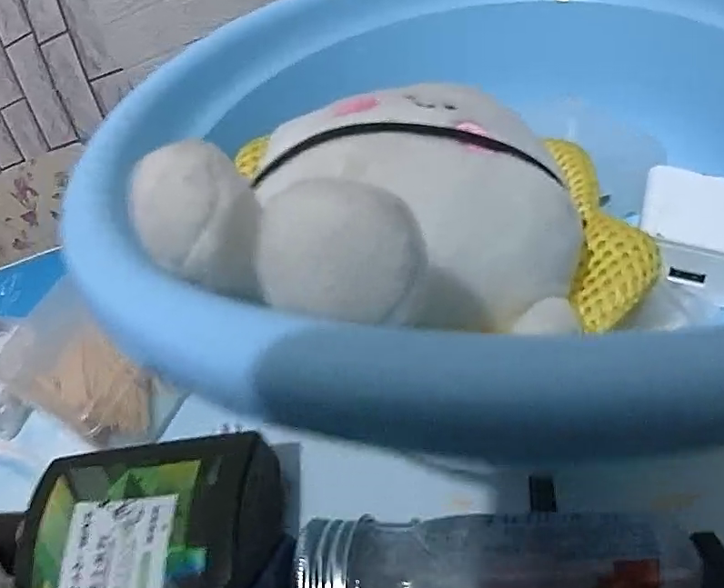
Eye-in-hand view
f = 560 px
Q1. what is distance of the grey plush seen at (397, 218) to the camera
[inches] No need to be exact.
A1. Maybe 3in.

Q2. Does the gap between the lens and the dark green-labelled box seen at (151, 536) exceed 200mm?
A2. No.

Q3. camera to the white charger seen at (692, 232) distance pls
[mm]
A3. Estimated at 155mm.

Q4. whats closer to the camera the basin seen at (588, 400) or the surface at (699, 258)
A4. The basin seen at (588, 400) sits closer.

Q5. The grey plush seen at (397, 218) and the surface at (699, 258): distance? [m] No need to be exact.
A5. I get 0.12m.

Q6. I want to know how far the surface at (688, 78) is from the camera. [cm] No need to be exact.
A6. The camera is 19cm from the surface at (688, 78).

